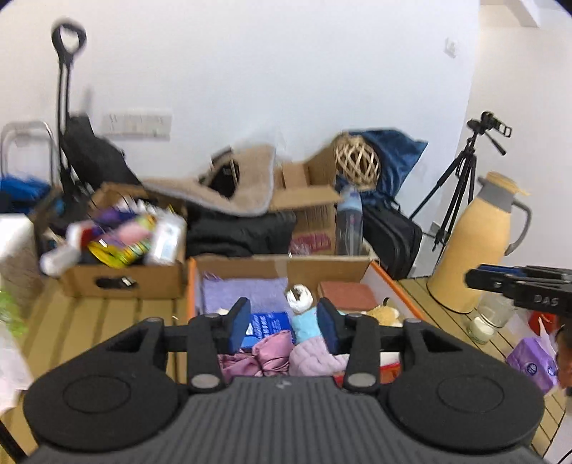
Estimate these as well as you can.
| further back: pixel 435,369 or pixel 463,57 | pixel 463,57 |
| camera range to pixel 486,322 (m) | 0.397 |
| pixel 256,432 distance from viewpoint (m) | 0.043 |
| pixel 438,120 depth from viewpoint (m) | 1.070 |
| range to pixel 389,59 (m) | 0.864 |
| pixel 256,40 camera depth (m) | 0.717 |
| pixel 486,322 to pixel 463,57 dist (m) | 1.349 |
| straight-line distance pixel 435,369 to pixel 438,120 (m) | 1.386 |
